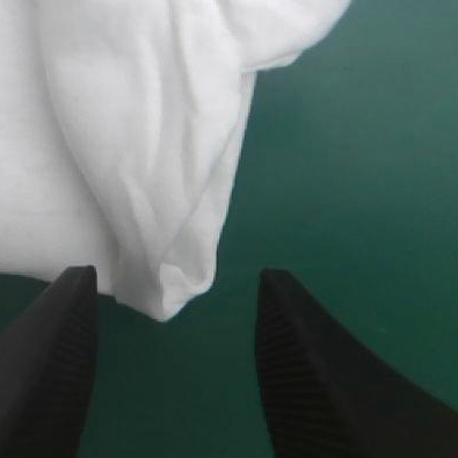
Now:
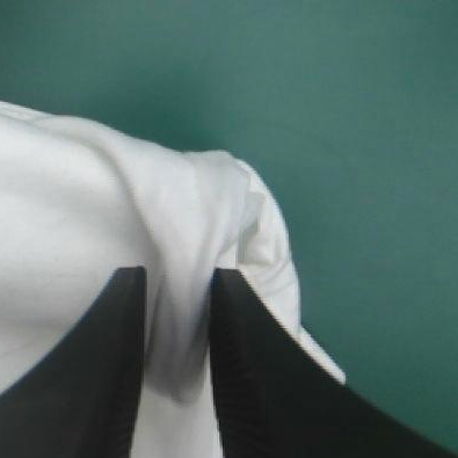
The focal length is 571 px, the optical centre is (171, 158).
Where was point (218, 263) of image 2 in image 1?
moved
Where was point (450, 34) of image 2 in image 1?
out of view
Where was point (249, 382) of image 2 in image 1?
on the gripper
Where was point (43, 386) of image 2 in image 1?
on the gripper
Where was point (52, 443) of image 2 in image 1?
on the gripper
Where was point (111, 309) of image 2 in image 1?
on the gripper
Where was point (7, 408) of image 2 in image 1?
on the gripper
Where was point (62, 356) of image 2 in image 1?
on the gripper
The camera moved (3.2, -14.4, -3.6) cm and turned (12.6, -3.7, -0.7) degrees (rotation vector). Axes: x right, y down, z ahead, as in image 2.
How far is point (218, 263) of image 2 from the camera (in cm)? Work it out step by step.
Same point in image 1: it moved, so can't triangulate
Estimated depth ≈ 12.8 cm
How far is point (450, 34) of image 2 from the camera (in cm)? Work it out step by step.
Same point in image 1: out of view, so can't triangulate
Estimated depth ≈ 16.1 cm
